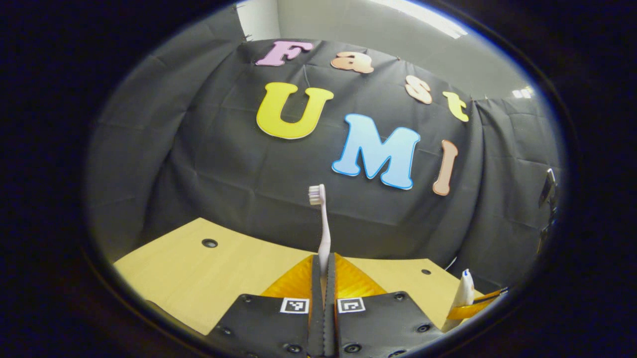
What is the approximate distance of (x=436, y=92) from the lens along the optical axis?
22.71 inches

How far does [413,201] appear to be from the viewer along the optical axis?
63.9 centimetres

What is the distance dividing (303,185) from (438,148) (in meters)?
0.68

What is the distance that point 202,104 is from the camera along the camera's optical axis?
20.01 inches

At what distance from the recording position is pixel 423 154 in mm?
610

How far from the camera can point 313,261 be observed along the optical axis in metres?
0.11

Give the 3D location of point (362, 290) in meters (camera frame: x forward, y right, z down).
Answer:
(0.068, 0.025, 0.069)

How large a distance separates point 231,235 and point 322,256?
23.07 inches

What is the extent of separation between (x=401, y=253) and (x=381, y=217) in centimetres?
30.1

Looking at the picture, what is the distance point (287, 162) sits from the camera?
590 millimetres

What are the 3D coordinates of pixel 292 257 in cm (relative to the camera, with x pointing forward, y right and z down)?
(53.0, -10.0, 31.8)

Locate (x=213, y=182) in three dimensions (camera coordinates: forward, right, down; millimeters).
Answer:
(576, -455, -4)

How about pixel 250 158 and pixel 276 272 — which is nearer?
pixel 276 272

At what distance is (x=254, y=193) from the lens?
1.965ft

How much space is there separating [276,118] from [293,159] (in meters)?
0.20

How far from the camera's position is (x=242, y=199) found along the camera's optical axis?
0.60 metres

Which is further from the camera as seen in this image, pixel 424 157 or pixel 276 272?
pixel 424 157

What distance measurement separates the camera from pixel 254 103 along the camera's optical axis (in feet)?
1.80

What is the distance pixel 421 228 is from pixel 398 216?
18.2cm

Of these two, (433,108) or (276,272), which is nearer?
(276,272)

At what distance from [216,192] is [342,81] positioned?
2.537ft
